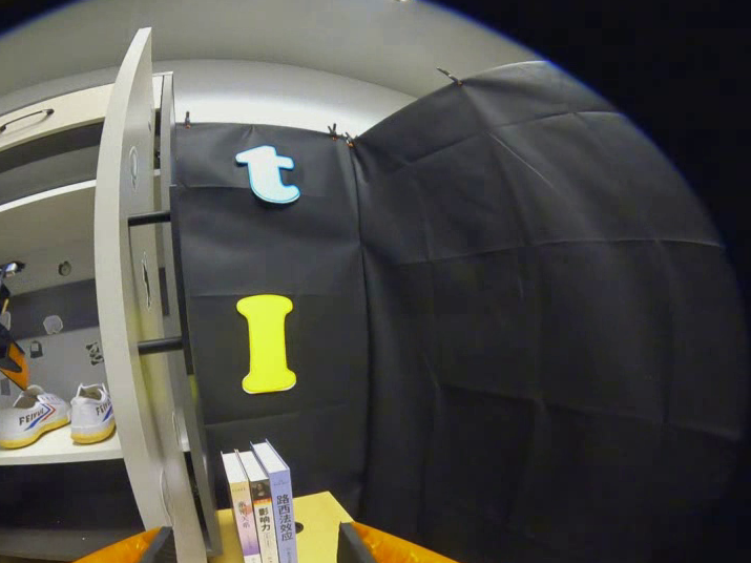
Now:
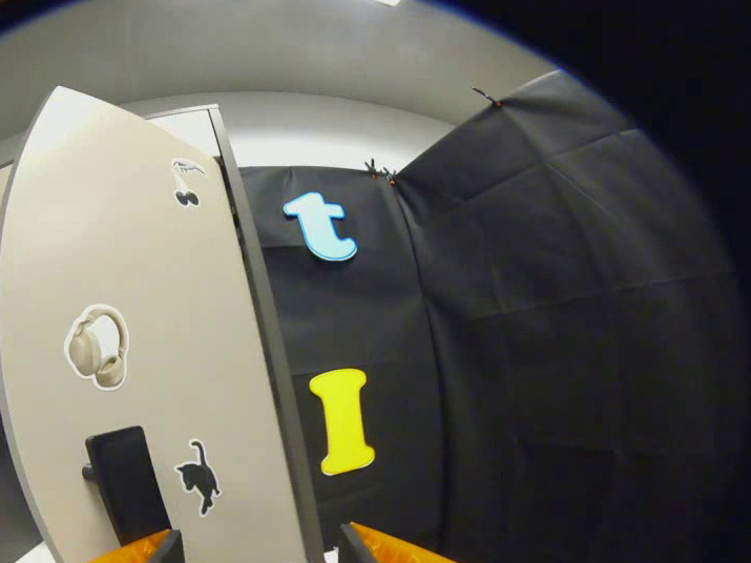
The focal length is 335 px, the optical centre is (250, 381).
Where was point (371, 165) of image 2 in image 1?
[333, 129]
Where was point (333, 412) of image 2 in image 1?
[257, 333]
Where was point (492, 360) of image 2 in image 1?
[417, 303]
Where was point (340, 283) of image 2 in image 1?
[279, 222]
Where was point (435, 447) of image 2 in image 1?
[359, 384]
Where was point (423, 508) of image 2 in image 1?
[347, 444]
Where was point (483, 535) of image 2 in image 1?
[405, 477]
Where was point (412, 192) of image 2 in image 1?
[365, 153]
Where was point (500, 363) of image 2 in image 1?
[425, 306]
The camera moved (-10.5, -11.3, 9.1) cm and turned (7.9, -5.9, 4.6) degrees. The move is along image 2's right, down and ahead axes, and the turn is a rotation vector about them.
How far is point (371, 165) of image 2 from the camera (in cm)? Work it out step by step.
Match in image 1: (333, 129)
Lens distortion: too large to triangulate
Estimated depth ≈ 90.0 cm
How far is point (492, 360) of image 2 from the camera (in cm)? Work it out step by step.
Match in image 1: (417, 303)
Lens distortion: too large to triangulate
Estimated depth ≈ 71.9 cm
